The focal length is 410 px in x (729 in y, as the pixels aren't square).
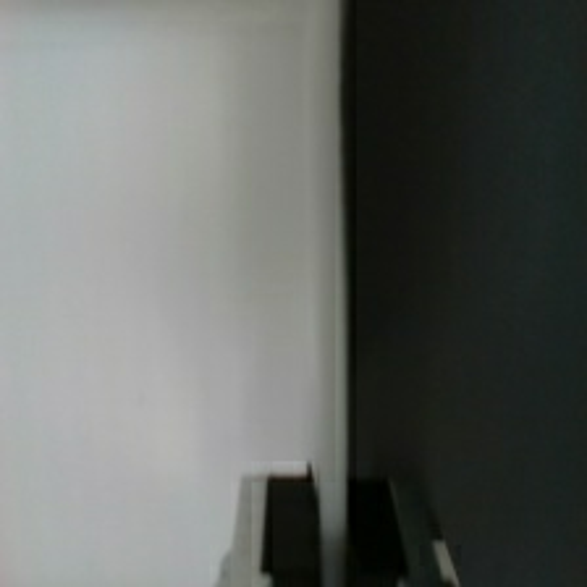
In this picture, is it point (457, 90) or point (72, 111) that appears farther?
point (457, 90)

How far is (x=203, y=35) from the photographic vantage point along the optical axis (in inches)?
5.37

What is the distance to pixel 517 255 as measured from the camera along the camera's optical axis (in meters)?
0.187

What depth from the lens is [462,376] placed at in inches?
7.65

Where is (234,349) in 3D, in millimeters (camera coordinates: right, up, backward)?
(-22, -12, -147)

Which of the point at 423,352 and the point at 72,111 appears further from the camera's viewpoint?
the point at 423,352

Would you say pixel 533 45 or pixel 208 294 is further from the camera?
pixel 533 45

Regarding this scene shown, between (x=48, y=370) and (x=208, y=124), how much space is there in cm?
7.5

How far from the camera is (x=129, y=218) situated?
0.142 m

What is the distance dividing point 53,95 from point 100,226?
28mm

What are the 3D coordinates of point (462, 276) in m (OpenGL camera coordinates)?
(0.075, 0.003, -0.188)

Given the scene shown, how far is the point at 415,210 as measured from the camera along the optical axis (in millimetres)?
184

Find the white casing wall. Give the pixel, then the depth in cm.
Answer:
(158, 237), 14.3 cm

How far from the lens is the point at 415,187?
0.599 feet

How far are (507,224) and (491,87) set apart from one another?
0.035 metres

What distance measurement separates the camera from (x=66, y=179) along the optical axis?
0.458ft

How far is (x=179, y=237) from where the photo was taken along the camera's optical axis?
143 mm

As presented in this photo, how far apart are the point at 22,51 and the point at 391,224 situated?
14.3 cm
